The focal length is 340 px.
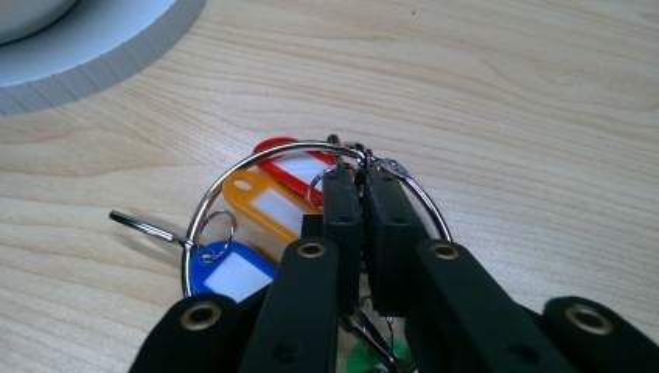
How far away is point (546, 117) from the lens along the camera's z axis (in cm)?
14.6

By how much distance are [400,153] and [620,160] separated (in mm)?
90

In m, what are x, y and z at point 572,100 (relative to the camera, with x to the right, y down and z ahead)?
(0.109, -0.038, 0.150)

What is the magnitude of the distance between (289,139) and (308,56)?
0.161ft

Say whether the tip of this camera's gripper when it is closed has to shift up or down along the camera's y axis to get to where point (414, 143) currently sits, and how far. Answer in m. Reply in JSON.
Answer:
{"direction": "up", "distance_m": 0.024}

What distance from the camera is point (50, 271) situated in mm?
118

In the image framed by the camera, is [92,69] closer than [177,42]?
Yes

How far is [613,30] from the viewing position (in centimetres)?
16.9

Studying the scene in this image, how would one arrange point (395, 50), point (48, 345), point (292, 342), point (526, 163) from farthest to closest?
point (395, 50) → point (526, 163) → point (48, 345) → point (292, 342)

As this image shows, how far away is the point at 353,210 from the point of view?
0.279 ft

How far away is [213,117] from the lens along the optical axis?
0.147m

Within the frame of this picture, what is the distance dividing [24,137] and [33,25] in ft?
0.160

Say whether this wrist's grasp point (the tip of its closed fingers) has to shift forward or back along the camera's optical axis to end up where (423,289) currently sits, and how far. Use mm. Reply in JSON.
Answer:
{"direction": "back", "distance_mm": 44}

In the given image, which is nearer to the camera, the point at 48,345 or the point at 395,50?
the point at 48,345

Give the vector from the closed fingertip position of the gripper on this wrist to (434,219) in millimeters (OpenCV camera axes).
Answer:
(30, 6, 11)

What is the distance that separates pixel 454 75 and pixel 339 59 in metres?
0.054

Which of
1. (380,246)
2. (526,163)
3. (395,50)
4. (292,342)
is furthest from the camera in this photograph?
(395,50)

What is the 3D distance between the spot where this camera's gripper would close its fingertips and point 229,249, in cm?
4.4

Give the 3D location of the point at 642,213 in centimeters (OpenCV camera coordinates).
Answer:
(11.8, 1.0, 12.6)

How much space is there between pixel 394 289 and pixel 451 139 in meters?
0.083

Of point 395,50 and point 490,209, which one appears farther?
point 395,50

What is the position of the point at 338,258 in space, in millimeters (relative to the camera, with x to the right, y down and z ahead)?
(2, 15, 70)

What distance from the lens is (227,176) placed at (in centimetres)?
13.1

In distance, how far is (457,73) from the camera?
0.157m

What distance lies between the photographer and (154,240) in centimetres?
12.3

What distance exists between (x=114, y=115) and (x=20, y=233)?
0.057 metres

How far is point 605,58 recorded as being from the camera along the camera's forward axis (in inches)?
6.34
